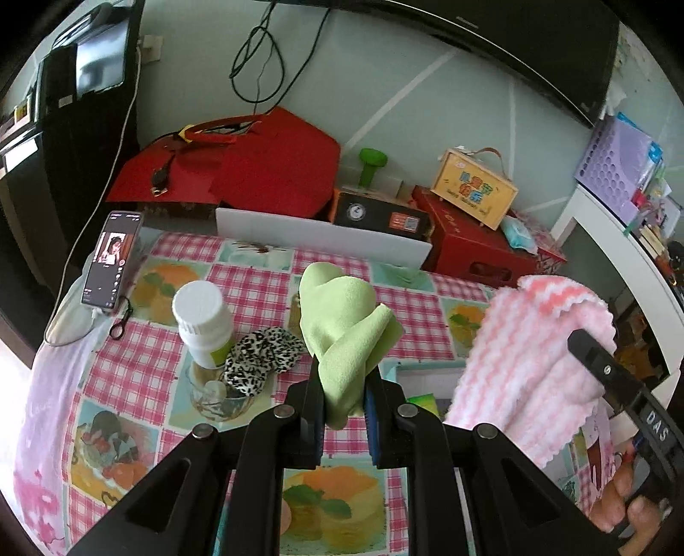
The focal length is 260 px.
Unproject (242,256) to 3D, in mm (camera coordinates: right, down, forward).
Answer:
(-152, -58, 382)

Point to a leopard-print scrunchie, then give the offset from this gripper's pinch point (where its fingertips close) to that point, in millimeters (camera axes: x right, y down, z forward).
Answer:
(261,355), offset (-85, 31, 136)

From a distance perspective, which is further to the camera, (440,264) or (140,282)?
(440,264)

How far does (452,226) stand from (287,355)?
1.514 ft

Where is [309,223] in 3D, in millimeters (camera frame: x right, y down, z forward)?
(-53, -121, 435)

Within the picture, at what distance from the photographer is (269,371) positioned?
0.933ft

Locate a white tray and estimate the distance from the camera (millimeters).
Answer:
[321,235], 449 millimeters

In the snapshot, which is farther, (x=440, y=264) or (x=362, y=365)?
(x=440, y=264)

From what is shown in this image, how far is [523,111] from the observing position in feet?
1.52

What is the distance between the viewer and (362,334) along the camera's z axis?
10.0 cm

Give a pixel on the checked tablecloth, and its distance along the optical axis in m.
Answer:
[141,368], 0.234 m

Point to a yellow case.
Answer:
(475, 188)

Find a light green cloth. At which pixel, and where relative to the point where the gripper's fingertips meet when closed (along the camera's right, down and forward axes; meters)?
[342, 317], offset (0.001, -0.025, -0.020)

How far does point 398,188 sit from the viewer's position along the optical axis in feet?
2.25

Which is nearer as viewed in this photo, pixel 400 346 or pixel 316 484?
pixel 316 484

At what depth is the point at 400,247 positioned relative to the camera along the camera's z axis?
47.1 cm

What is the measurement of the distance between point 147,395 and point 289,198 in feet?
1.18

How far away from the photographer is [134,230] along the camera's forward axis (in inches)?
11.86

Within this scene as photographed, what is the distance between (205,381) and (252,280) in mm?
158

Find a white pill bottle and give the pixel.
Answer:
[203,323]

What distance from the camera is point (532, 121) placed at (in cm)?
47.9

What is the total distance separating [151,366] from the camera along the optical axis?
0.24 meters

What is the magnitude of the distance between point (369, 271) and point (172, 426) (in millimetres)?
356
